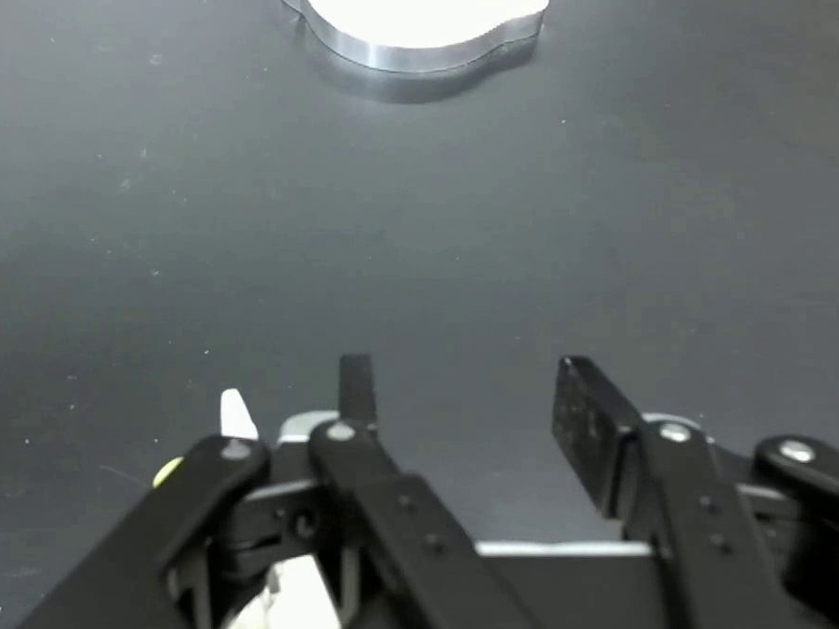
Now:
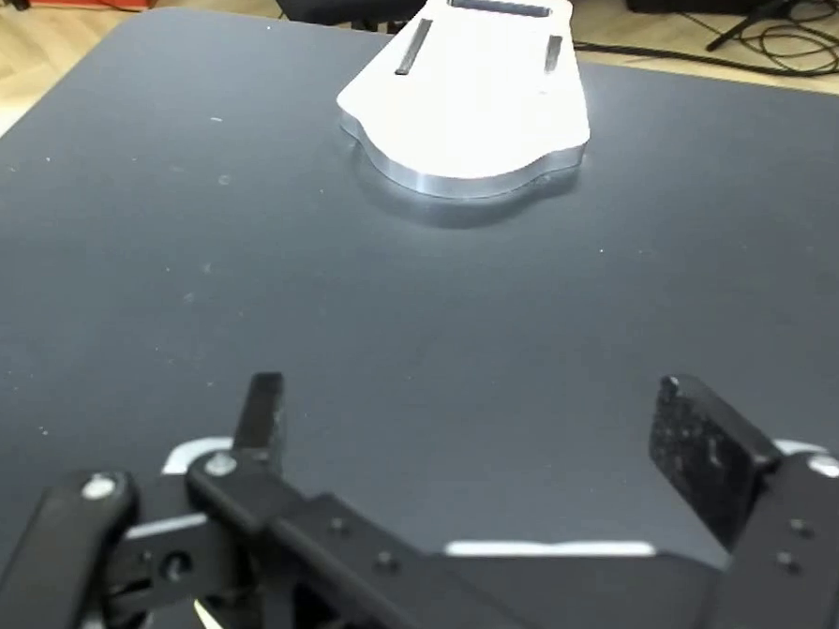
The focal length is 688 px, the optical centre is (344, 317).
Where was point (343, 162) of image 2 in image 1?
[286, 37]
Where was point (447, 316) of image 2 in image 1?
[407, 194]
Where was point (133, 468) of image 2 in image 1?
[77, 364]
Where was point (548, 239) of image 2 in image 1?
[509, 112]
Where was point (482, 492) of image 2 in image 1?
[451, 368]
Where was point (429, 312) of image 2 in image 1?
[388, 190]
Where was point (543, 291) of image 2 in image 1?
[505, 164]
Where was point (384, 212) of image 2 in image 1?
[334, 89]
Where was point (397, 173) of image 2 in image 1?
[346, 47]
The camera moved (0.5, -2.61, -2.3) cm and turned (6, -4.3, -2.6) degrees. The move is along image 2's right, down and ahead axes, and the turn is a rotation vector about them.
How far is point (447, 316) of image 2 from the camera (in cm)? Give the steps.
In image 1: (407, 194)
Lens distortion: small
Without the rotation = (407, 194) rotated by (-6, 4.3, 2.6) degrees = (462, 271)
Disparity in y = 271 - 316 = -45 px
Pixels from centre = 271 - 317 = -46 px
Depth = (focal length × move down - pixels from centre × move ahead) / disparity = (688 × (-2.61) - (-46) × (-2.3)) / (-45) = (-1795.68 - 105.8) / (-45) = -1901.48 / (-45) = 42.3 cm
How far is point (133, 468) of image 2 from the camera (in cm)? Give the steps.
In image 1: (77, 364)
Lens distortion: small
Without the rotation = (77, 364) rotated by (-6, 4.3, 2.6) degrees = (129, 424)
Disparity in y = 424 - 468 = -44 px
Pixels from centre = 424 - 317 = 107 px
Depth = (focal length × move down - pixels from centre × move ahead) / disparity = (688 × (-2.61) - 107 × (-2.3)) / (-44) = (-1795.68 - (-246.1)) / (-44) = -1549.58 / (-44) = 35.2 cm
